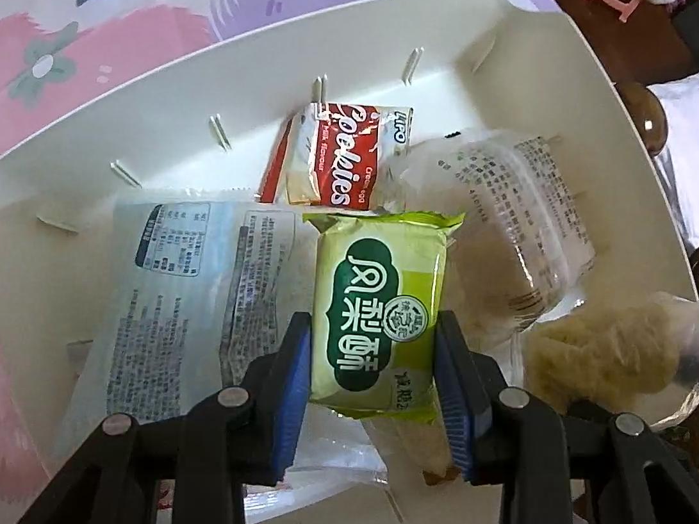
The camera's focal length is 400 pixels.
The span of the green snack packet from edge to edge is 3.6 centimeters.
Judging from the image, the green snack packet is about 6.1 centimeters long.
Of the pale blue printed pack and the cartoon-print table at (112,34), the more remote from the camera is the cartoon-print table.
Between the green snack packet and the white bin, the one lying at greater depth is the white bin.
